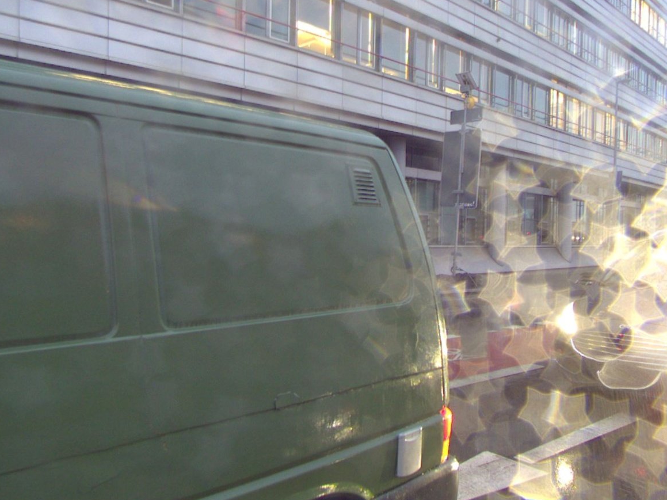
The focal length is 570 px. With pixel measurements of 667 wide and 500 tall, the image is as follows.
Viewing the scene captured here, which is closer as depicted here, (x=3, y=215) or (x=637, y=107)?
(x=3, y=215)

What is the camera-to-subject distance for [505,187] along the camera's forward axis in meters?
21.2

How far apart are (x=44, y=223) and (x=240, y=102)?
2.32 ft

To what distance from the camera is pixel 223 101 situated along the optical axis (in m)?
1.61

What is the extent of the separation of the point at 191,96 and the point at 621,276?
20.2 ft

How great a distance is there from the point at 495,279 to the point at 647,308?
14.1m

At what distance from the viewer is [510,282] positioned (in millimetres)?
18500

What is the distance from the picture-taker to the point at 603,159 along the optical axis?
26.3 metres

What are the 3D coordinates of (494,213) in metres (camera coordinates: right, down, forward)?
(6.01, -1.32, 21.32)

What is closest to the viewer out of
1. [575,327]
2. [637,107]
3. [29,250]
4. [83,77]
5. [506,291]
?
[29,250]

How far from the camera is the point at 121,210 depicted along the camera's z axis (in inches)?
49.3

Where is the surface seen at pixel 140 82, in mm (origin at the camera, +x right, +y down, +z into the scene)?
(-524, -438, 1544)

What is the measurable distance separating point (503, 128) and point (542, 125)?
3.02m

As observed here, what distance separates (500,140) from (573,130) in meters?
5.78

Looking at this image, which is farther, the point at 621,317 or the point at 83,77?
the point at 621,317

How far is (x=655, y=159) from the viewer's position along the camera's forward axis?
31.1 metres

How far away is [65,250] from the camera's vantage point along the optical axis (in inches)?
52.0

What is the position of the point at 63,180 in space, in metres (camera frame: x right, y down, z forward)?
(-0.63, -0.16, 1.32)

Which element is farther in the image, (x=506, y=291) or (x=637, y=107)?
(x=637, y=107)

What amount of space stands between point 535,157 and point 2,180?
22654mm

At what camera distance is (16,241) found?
1150 mm

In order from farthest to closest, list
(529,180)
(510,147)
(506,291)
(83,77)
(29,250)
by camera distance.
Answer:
(529,180)
(510,147)
(506,291)
(83,77)
(29,250)

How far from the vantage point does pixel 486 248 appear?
21.4 m
